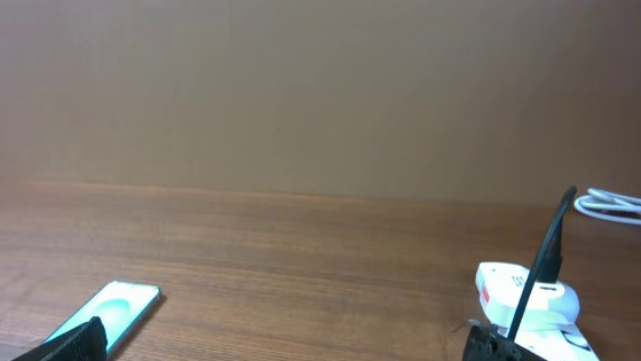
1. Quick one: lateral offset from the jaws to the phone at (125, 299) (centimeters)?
Close to 17.1 centimeters left.
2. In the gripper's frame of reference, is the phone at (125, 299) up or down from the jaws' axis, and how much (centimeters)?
It's 18.1 centimeters down in the gripper's frame.
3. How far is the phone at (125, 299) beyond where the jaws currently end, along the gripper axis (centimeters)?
Looks like 24.0 centimeters.
